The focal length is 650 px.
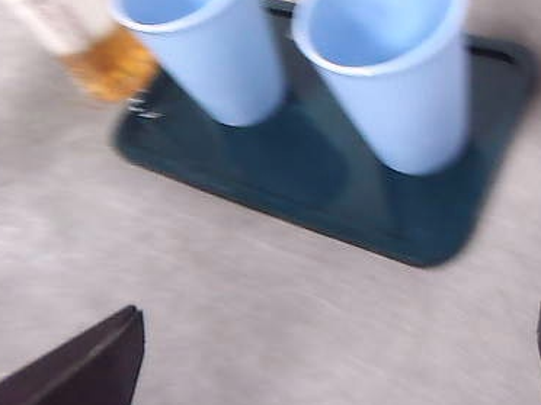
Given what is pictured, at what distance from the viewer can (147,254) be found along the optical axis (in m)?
0.424

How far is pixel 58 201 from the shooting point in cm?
47.5

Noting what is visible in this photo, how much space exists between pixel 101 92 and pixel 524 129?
1.004 feet

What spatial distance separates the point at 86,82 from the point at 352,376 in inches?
11.58

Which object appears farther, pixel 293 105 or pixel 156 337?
pixel 293 105

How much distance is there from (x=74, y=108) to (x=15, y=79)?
7.9 cm

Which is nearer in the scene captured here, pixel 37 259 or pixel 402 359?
pixel 402 359

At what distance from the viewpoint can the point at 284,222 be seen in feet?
1.314

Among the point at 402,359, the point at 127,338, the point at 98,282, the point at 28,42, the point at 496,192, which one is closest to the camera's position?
the point at 127,338

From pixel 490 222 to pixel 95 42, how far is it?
0.973 ft

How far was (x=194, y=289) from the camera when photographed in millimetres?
399

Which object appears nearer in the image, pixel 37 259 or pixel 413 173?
pixel 413 173

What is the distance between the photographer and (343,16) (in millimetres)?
351

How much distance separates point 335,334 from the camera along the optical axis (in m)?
0.354

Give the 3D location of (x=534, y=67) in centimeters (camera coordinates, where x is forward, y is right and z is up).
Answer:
(38.5, 16.1, 8.3)

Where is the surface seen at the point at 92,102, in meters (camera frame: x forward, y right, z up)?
(0.515, -0.135, 0.077)

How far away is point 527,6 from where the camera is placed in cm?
41.9

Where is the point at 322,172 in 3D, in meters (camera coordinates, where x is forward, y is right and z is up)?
(0.405, 0.032, 0.019)

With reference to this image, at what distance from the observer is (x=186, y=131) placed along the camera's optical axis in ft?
1.516

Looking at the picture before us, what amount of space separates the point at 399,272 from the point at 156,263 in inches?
6.03

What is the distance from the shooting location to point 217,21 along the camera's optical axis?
36.0 cm

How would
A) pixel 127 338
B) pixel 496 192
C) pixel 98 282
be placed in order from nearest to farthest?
pixel 127 338 → pixel 496 192 → pixel 98 282

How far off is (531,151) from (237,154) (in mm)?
186
